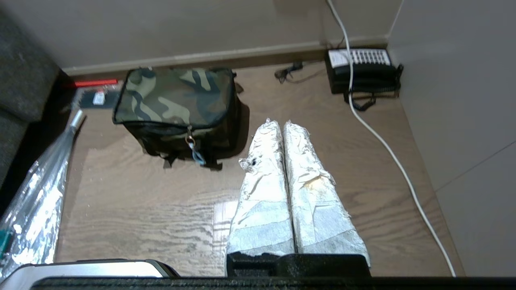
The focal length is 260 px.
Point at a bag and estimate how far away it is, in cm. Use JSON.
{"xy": [178, 106], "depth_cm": 68.6}
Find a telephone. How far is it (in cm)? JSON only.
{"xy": [377, 75], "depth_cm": 81.1}
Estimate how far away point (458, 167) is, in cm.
59.7
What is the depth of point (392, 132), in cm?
78.3
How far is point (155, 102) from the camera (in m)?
0.69
